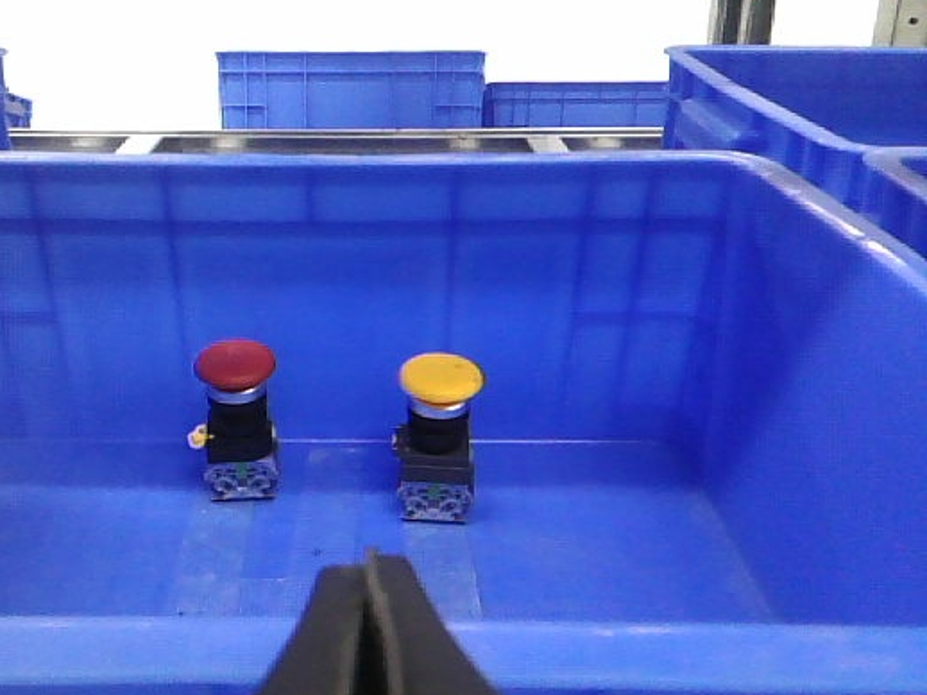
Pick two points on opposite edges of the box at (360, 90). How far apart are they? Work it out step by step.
Physical size ≈ 35.1 cm
Endpoints: (221, 90), (482, 90)
Apparent size = 482 - 221 = 261 px
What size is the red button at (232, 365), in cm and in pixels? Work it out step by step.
Physical size ≈ 3.6 cm
Endpoints: (195, 365), (274, 365)
Apparent size = 274 - 195 = 79 px
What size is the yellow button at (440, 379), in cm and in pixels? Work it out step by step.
Physical size ≈ 3.7 cm
Endpoints: (399, 379), (484, 379)
Apparent size = 484 - 399 = 85 px
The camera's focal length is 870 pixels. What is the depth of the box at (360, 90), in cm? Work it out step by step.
Depth = focal length * physical size / apparent size = 870 * 35.1 / 261 = 117.0 cm
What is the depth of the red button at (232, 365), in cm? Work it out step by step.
Depth = focal length * physical size / apparent size = 870 * 3.6 / 79 = 39.6 cm
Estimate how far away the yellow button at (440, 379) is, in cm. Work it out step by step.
Depth = focal length * physical size / apparent size = 870 * 3.7 / 85 = 37.9 cm
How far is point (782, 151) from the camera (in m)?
0.47
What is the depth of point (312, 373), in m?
0.45
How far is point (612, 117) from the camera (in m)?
1.37
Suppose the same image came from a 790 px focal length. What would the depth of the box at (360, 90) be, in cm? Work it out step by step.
Depth = focal length * physical size / apparent size = 790 * 35.1 / 261 = 106.2 cm
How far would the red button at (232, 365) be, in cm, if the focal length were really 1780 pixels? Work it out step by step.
Depth = focal length * physical size / apparent size = 1780 * 3.6 / 79 = 81.1 cm
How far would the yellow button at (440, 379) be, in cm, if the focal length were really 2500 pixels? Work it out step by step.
Depth = focal length * physical size / apparent size = 2500 * 3.7 / 85 = 108.8 cm
